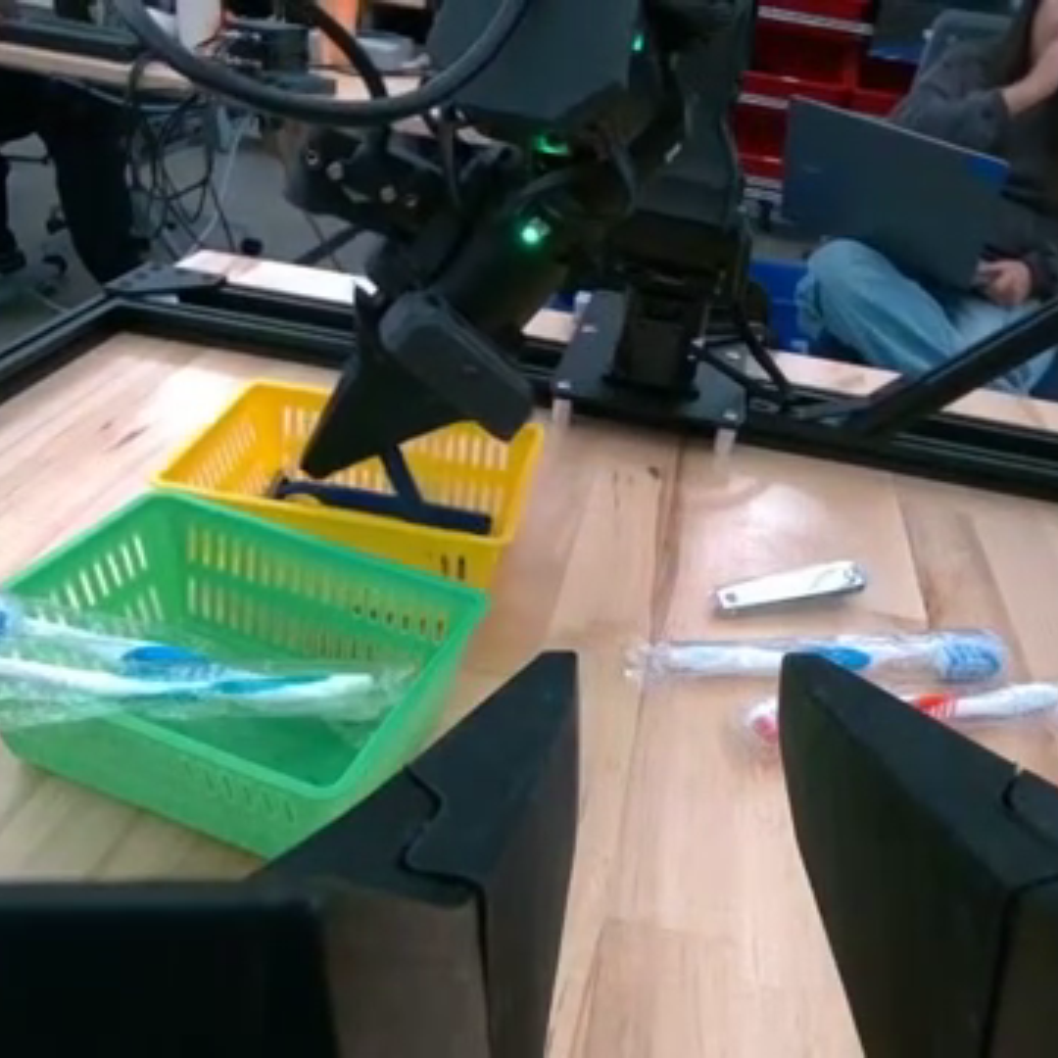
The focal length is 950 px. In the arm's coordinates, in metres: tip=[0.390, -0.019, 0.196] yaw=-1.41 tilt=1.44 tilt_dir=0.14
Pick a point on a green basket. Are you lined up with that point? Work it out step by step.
Green basket: pixel (233, 583)
Where the gripper would land if lowered vertically: below the picture
Gap right in the picture ≈ -0.138 m
Gap up in the picture ≈ 0.248 m
Picture right, in the arm's axes = (cos(yaw), sin(yaw)) = (cos(-1.41), sin(-1.41)) = (0.160, -0.987)
Picture up, in the arm's axes = (-sin(yaw), cos(yaw)) = (0.987, 0.160)
Move = gap right × picture right + gap up × picture up = -0.138 × (0.160, -0.987) + 0.248 × (0.987, 0.160) = (0.223, 0.176) m
New position = tip + move = (0.390, -0.019) + (0.223, 0.176) = (0.613, 0.157) m
Distance to move = √(0.223² + 0.176²) = 0.284 m
Lined up (within 0.02 m)? 0.284 ≥ 0.02, so no
